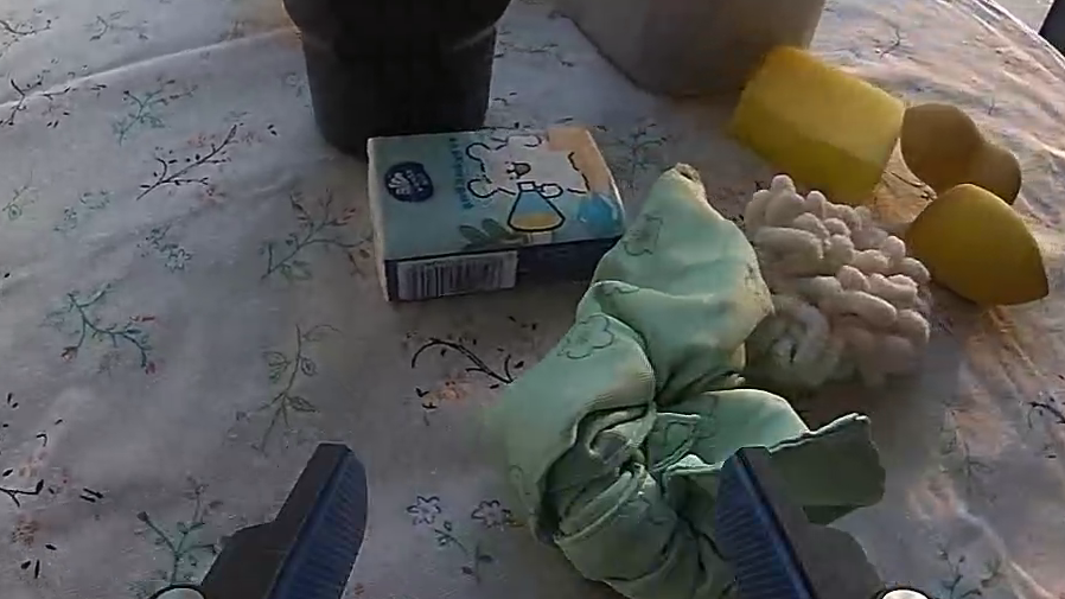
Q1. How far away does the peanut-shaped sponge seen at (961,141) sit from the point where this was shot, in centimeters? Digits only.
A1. 25.3

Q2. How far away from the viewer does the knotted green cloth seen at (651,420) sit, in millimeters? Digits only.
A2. 155

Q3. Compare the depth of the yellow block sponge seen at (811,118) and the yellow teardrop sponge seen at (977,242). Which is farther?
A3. yellow block sponge

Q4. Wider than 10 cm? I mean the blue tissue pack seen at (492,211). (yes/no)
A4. no

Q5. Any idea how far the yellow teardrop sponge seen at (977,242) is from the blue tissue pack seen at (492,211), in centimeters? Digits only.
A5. 17.0

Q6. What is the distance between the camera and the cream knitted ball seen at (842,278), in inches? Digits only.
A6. 7.8

